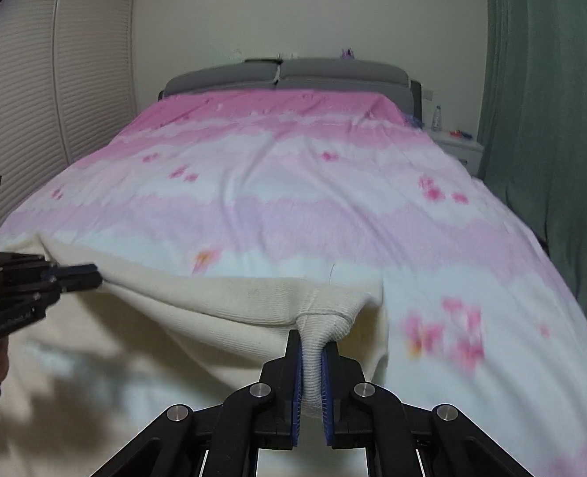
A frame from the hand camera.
> Tell me the distance from the viewpoint to the bottle at (437, 120).
a. 1.75m b. 0.95m c. 0.51m d. 0.28m
a
> Please determine how far apart the bottle at (437, 120) and the grey headboard at (289, 73) are.
a. 0.50m b. 0.76m c. 1.16m
c
> Which is the more distant of the grey headboard at (289, 73) and point (179, 242)?
a. point (179, 242) b. the grey headboard at (289, 73)
b
> Order point (463, 327) and point (119, 135) by distance to the camera: which is closest?
a. point (463, 327) b. point (119, 135)
a
> Work out how far point (444, 360) is from the camera's viewpoint.
a. 0.22m b. 0.42m c. 0.11m
a
